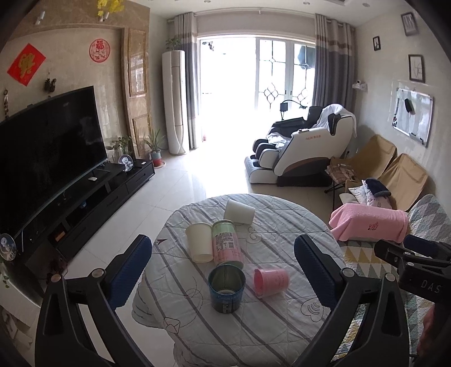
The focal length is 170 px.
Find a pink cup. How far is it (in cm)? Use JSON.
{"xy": [270, 282], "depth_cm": 30.9}
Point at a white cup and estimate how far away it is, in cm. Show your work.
Position in the image: (237, 212)
Edges: (225, 208), (253, 217)
Apparent size = √((253 - 225)² + (217 - 208)²) = 29 px
Physical size ≈ 8.7 cm
Distance = focal length · physical size / apparent size = 170 · 8.7 / 29 = 51.0 cm
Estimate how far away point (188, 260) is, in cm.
41.6
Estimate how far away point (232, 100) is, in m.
2.970
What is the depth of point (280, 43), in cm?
198.4
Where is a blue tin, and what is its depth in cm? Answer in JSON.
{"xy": [226, 279], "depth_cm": 32.8}
